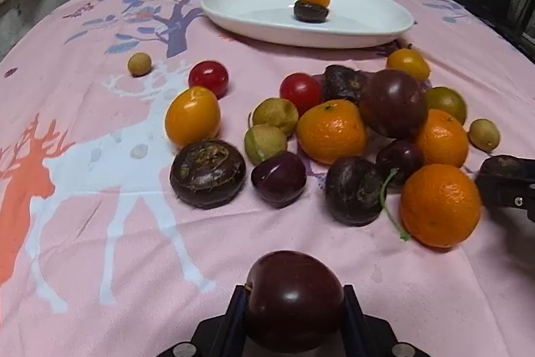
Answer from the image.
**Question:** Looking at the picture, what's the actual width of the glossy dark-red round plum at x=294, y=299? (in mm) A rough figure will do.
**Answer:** 33 mm

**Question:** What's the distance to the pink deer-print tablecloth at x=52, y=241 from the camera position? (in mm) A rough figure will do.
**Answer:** 136 mm

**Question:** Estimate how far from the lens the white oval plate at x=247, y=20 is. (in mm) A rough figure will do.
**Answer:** 223 mm

